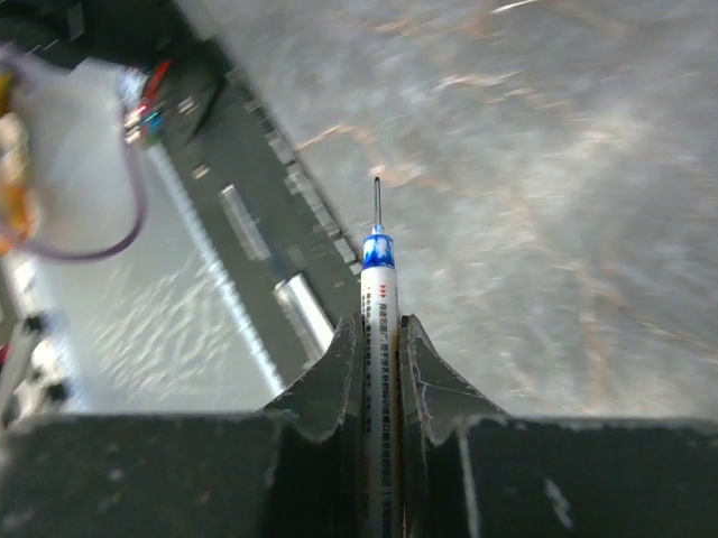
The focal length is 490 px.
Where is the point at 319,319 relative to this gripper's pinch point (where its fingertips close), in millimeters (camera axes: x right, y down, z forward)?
(-35, 17, 179)

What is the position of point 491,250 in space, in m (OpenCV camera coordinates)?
(0.067, -0.009, 0.241)

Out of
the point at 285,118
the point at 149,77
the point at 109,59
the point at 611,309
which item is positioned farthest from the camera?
the point at 149,77

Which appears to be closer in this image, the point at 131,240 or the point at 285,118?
the point at 285,118

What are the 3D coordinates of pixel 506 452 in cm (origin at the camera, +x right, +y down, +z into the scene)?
(1.0, 1.2, 3.2)

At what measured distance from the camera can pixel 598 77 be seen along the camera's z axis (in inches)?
7.91

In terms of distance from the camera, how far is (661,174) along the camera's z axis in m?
0.19

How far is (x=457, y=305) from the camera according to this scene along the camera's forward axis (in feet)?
0.84

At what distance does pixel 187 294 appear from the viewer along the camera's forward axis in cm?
43.5

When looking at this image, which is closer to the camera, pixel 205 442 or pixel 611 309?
pixel 205 442

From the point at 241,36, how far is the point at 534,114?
24.2 cm

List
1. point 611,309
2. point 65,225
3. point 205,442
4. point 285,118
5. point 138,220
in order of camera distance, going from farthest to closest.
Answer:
point 65,225 > point 138,220 > point 285,118 > point 611,309 > point 205,442

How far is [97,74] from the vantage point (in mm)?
528

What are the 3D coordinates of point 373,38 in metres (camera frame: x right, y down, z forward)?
(0.009, -0.134, 0.281)

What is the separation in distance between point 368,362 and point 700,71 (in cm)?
17.4

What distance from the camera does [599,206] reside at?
205 mm

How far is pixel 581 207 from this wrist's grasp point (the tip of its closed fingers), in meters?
0.12

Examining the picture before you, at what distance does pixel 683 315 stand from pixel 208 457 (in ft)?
0.68

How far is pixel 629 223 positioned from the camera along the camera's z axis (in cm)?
19.7

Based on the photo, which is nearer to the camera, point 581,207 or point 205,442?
point 205,442

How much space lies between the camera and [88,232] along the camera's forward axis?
57.2 cm

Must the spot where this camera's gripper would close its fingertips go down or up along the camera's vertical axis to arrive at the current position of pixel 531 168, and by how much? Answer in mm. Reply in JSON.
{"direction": "up", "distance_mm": 65}

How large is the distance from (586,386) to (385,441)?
0.15 metres

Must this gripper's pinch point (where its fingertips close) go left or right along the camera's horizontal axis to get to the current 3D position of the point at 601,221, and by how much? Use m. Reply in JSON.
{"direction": "right", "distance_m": 0.097}

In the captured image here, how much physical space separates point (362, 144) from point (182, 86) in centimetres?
20.2

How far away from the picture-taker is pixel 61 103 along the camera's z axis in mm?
601

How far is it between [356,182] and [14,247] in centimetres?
60.9
